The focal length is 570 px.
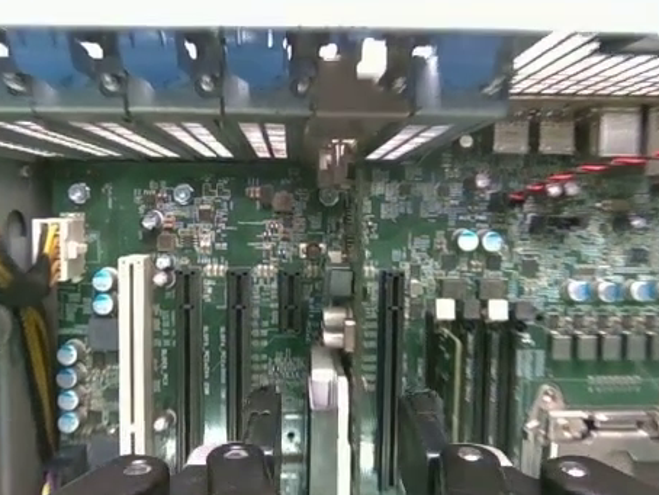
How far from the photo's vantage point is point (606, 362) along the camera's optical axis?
24.1 cm

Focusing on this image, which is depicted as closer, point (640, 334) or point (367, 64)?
point (367, 64)

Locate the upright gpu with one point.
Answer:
(325, 446)

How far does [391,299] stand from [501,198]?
0.190ft

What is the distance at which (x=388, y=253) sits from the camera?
0.766 ft

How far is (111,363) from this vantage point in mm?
228

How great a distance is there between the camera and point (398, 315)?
231 millimetres

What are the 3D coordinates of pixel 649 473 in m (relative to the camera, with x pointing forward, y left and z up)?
(0.243, -0.134, -0.095)

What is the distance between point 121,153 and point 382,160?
0.322 ft

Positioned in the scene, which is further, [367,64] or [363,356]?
[363,356]

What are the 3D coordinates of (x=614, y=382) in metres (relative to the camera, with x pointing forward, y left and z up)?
(0.242, -0.119, -0.056)

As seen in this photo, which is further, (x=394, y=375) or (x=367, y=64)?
(x=394, y=375)

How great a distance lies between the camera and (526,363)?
0.24m

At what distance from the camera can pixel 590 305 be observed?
0.787 ft

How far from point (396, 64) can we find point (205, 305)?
5.52 inches

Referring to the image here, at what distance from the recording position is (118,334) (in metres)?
0.22

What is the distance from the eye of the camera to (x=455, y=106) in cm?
12.4

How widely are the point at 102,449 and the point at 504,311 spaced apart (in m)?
0.17
